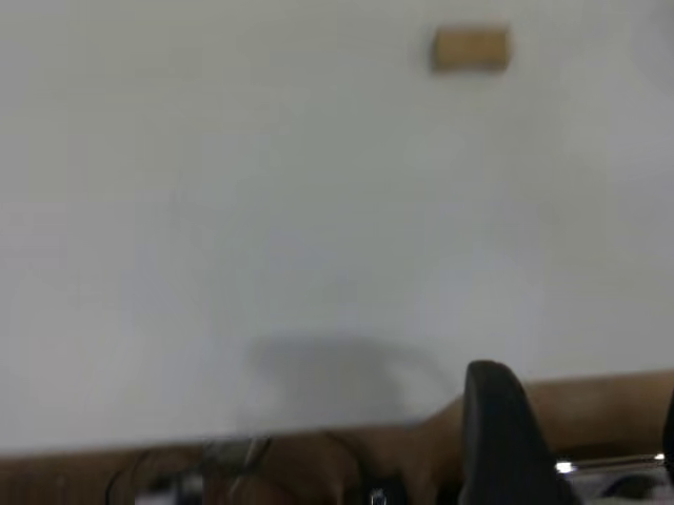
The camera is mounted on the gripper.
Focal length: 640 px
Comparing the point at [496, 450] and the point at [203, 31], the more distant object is the point at [203, 31].
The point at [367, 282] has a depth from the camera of 21 inches.
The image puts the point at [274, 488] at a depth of 21 inches.
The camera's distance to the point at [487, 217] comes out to 21 inches.
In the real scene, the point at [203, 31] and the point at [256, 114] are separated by 4 inches, point to point.
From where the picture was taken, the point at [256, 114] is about 22 inches away.
